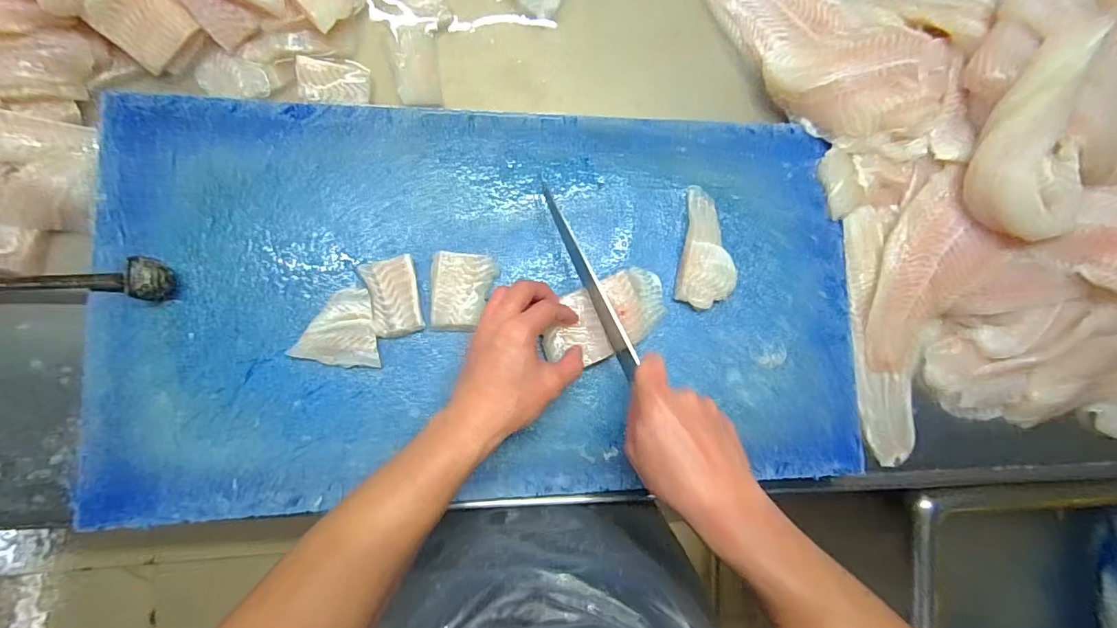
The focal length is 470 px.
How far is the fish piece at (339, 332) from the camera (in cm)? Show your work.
Endpoints: (286, 354), (379, 354)
Real span ~ 8.3 cm
Span in the image = 379 - 286 = 93 px
Depth = focal length * real span / span in the image = 470 * 8.3 / 93 = 41.9 cm
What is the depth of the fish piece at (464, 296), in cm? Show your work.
Endpoints: (464, 253), (464, 331)
Real span ~ 7.3 cm
Span in the image = 331 - 253 = 78 px
Depth = focal length * real span / span in the image = 470 * 7.3 / 78 = 44.0 cm
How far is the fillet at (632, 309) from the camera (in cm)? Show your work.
Endpoints: (542, 344), (662, 292)
Real span ~ 12.7 cm
Span in the image = sqrt((662 - 542)**2 + (344 - 292)**2) = 131 px
Depth = focal length * real span / span in the image = 470 * 12.7 / 131 = 45.6 cm
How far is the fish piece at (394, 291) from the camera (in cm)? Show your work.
Endpoints: (383, 259), (402, 336)
Real span ~ 7.1 cm
Span in the image = sqrt((402 - 383)**2 + (336 - 259)**2) = 79 px
Depth = focal length * real span / span in the image = 470 * 7.1 / 79 = 42.2 cm
